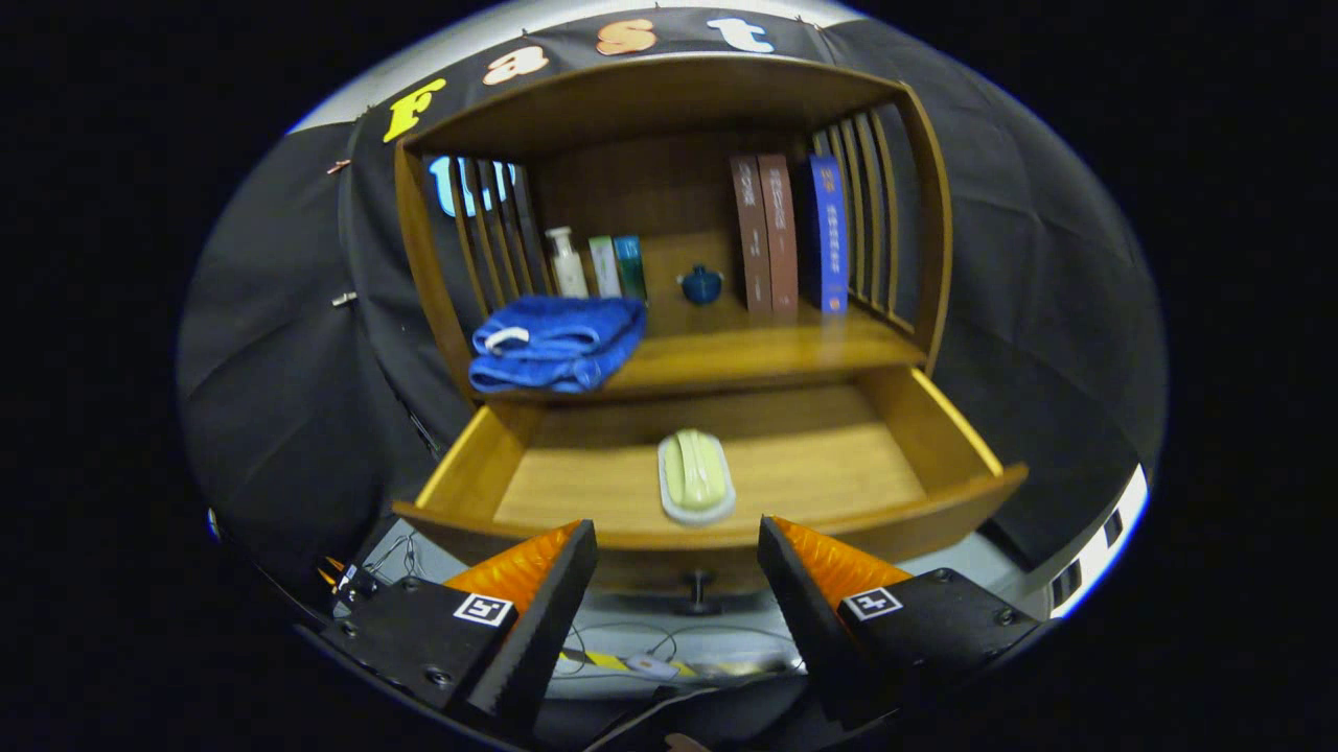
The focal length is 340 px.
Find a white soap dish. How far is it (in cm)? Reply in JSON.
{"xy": [693, 515], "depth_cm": 31.4}
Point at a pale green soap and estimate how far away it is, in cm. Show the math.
Pixel: (697, 469)
Edges: (659, 487), (729, 468)
Apparent span = √((729 - 659)² + (487 - 468)²) = 73 px
Real span ≈ 7.7 cm
Depth = focal length × real span / apparent span = 340 × 7.7 / 73 = 35.9 cm
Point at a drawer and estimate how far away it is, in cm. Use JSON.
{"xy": [946, 439], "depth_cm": 24.9}
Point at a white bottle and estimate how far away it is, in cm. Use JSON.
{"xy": [567, 263], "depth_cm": 49.4}
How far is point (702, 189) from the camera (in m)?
0.516
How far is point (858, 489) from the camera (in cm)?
31.2
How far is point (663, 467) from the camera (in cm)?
37.6
